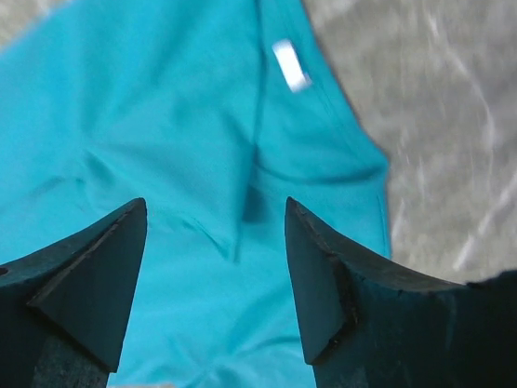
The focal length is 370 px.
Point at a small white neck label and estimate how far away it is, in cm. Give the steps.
Location: (297, 80)
Endpoints: (278, 42), (302, 89)
Size in pixels = √((302 − 278)² + (89 − 42)²) = 53 px
Real size ≈ 3.2 cm
Distance from the camera = focal length × real size / size in pixels = 370 × 3.2 / 53 = 22.3 cm
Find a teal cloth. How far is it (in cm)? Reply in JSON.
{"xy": [148, 90], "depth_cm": 25.5}
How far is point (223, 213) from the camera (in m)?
0.262
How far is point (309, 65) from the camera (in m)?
0.224
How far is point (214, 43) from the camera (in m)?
0.235
